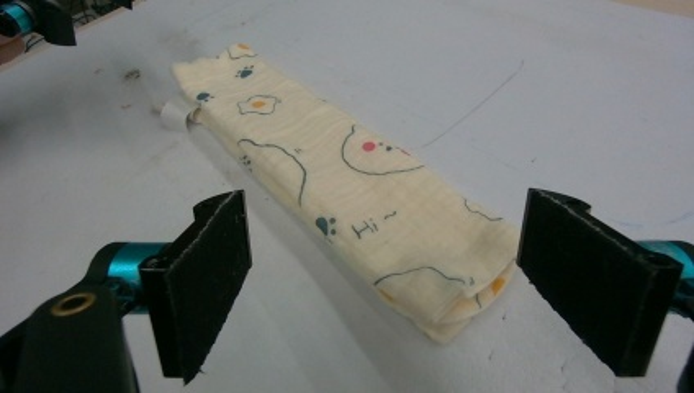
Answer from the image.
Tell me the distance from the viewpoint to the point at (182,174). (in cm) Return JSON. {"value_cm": 25.7}
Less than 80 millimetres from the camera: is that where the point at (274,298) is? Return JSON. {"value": false}
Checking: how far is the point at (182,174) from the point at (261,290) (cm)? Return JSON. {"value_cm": 11.9}
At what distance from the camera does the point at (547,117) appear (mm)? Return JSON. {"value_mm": 230}
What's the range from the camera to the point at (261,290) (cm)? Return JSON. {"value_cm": 19.0}
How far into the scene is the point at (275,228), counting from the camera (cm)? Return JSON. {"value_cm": 21.3}
